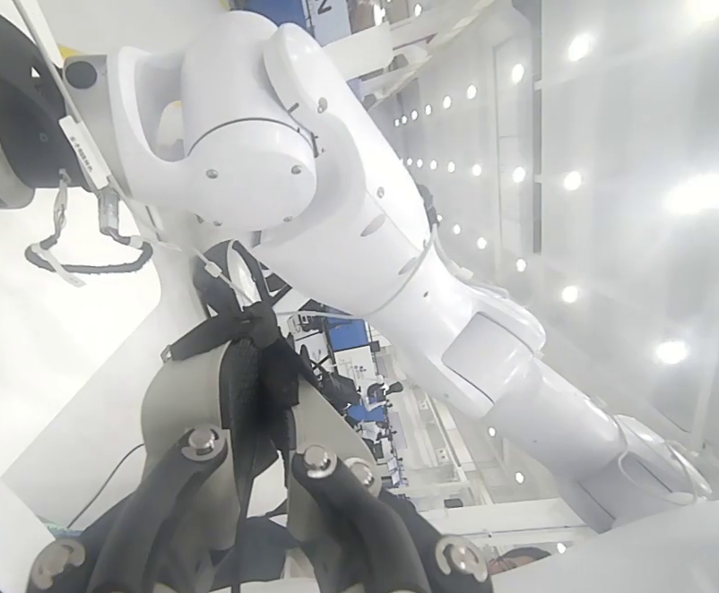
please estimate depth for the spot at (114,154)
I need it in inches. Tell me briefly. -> In this image, the depth of the spot at (114,154) is roughly 8 in.
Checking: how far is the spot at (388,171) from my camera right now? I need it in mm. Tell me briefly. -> The spot at (388,171) is at a depth of 254 mm.
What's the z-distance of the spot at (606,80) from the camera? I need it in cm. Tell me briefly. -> From the lens, the spot at (606,80) is about 519 cm away.
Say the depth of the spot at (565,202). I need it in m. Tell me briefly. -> The z-distance from the camera to the spot at (565,202) is 5.78 m.
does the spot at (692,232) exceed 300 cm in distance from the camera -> Yes
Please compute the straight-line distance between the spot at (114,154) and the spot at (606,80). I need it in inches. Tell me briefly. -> The spot at (114,154) and the spot at (606,80) sit about 234 in from each other.
